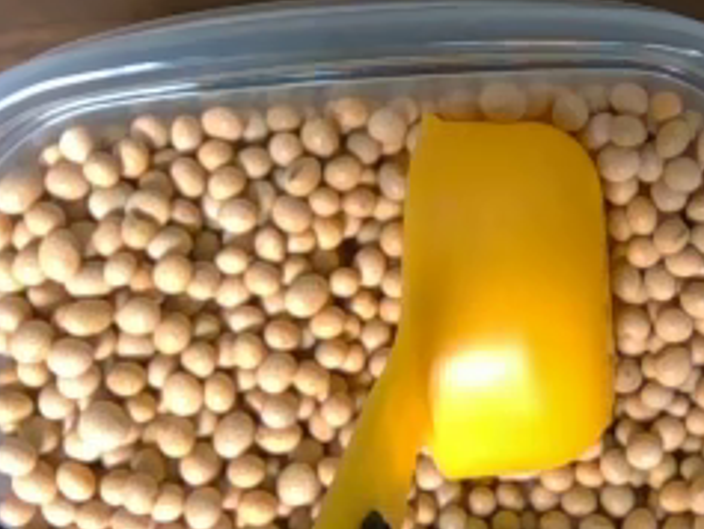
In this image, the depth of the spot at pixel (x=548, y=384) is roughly 149 mm.
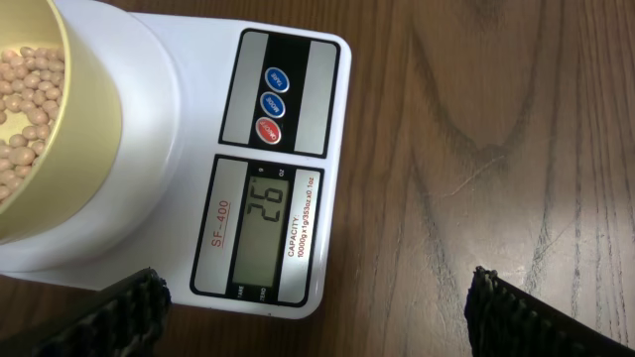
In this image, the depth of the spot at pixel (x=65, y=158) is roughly 110 mm.
